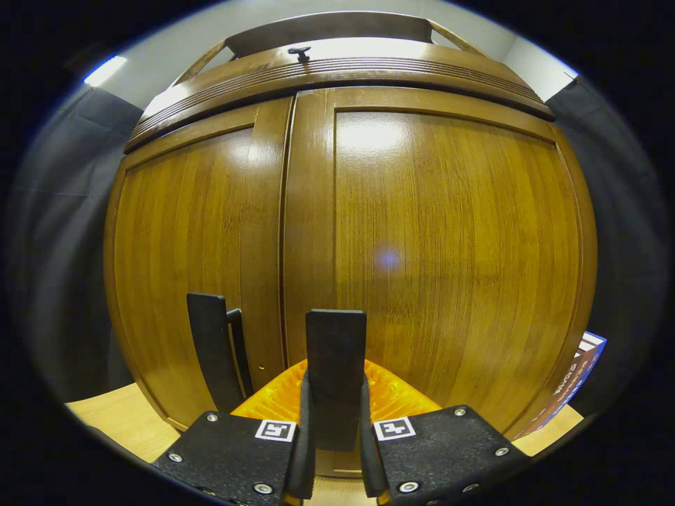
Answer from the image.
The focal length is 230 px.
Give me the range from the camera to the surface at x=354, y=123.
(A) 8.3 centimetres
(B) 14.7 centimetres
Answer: (B)
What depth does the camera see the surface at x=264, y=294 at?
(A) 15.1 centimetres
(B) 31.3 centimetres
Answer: (A)
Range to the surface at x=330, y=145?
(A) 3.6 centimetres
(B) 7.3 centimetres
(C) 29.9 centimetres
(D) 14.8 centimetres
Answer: (D)
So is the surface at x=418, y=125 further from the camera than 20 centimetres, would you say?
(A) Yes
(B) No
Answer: (B)
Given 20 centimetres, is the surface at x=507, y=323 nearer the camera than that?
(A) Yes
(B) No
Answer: (A)
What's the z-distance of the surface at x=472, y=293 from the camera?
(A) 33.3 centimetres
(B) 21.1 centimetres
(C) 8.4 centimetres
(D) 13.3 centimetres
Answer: (D)
